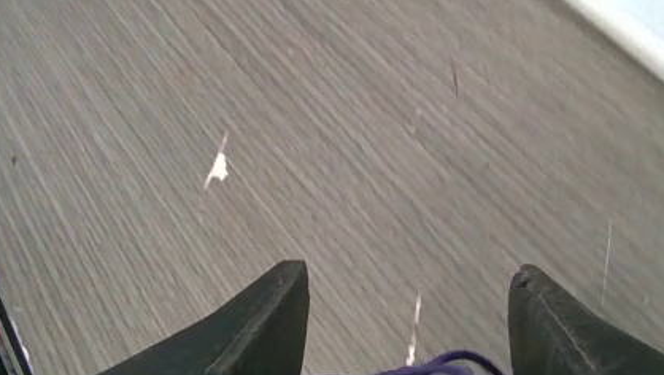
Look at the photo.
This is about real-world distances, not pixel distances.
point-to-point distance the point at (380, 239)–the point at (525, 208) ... 4.8 cm
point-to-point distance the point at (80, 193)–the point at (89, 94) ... 4.8 cm
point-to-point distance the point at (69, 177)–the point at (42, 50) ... 7.9 cm
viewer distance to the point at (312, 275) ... 23.1 cm
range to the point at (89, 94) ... 31.4 cm
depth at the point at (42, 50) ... 34.1 cm
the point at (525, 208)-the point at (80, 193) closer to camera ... The point at (525, 208)
